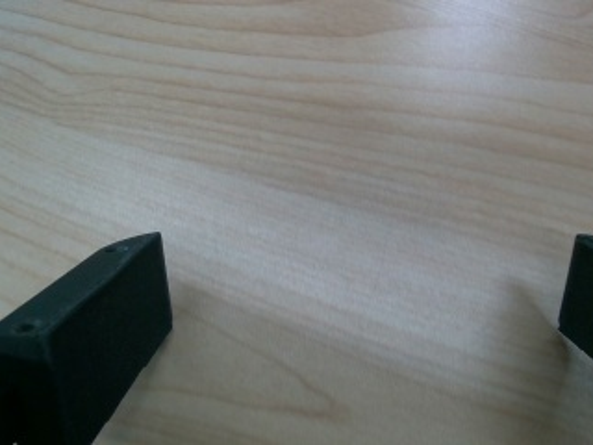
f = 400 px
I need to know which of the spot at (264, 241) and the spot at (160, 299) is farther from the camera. the spot at (264, 241)
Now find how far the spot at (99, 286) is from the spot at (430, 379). approximately 7.2 centimetres
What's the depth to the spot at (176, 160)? approximately 11.9 centimetres
